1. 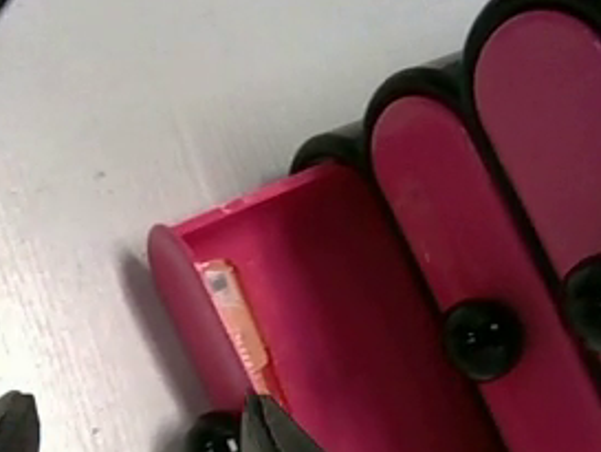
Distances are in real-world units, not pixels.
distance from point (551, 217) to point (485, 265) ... 36 millimetres
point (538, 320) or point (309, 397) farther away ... point (309, 397)
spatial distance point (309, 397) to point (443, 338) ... 75 millimetres
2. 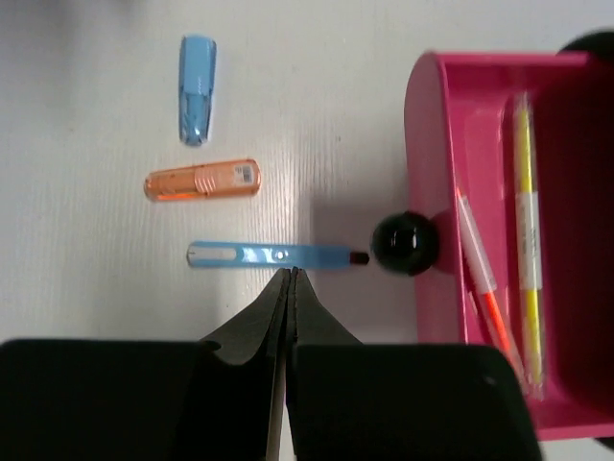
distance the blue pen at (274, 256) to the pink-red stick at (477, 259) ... 153 millimetres
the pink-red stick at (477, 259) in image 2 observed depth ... 185 millimetres
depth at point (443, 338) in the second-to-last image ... 319 millimetres
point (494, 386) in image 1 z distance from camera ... 332 millimetres
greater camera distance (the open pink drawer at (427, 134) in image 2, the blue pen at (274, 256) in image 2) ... the blue pen
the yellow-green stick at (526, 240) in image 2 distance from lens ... 192 millimetres
